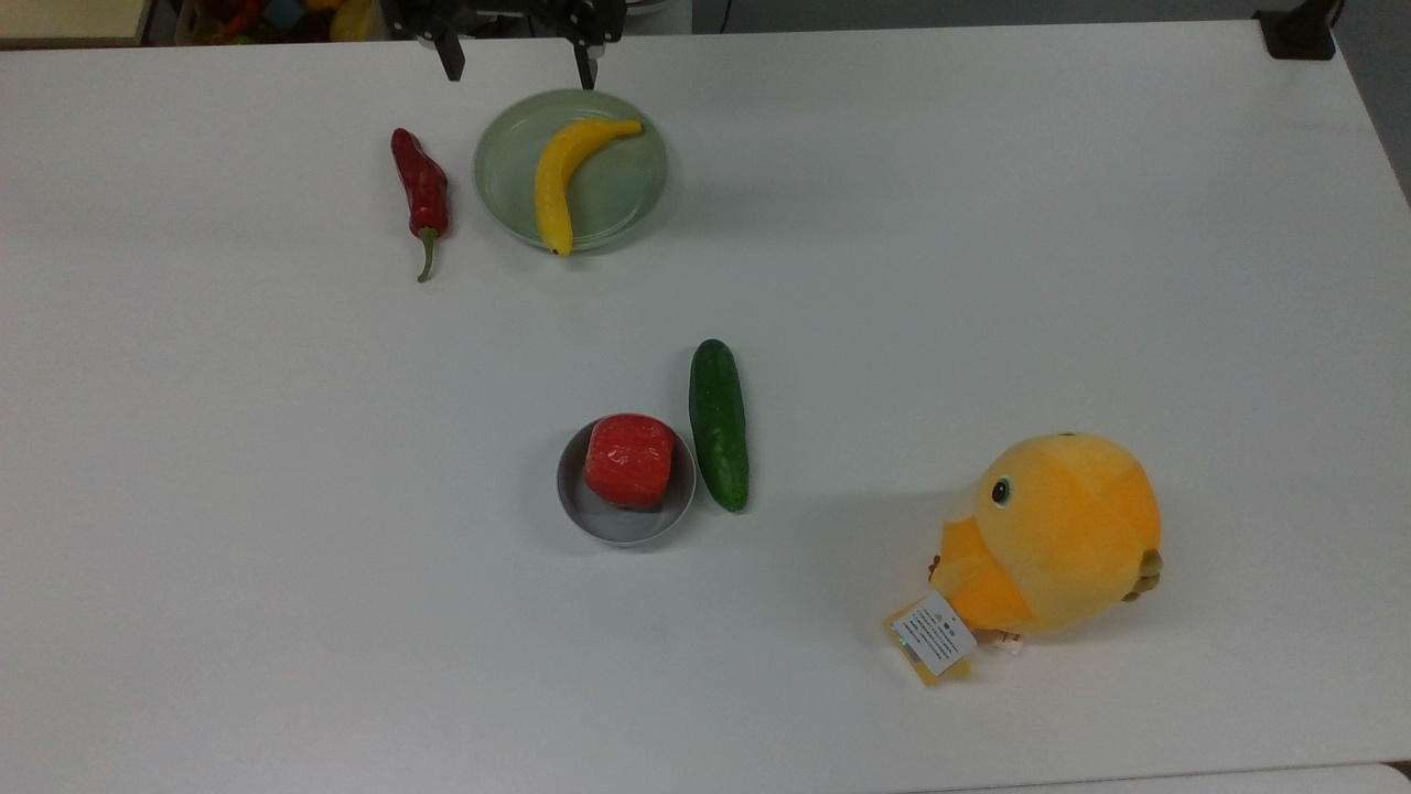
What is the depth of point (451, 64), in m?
0.655
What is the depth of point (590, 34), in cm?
61.8
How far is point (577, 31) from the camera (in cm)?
61.1
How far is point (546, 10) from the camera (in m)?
0.593
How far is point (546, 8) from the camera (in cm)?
59.3
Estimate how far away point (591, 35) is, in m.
0.619
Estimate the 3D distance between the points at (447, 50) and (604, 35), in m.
0.112
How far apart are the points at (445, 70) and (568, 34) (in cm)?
9.8
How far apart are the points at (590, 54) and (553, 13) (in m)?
0.043
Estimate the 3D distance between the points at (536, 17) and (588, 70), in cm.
5.7
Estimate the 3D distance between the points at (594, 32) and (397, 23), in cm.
12.6
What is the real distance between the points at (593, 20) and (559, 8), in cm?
2.2
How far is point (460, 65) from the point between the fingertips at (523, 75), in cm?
4.3
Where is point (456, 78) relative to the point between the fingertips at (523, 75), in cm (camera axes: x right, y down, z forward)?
-4.4, 0.3, -0.3
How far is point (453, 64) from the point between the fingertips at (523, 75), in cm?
4.6
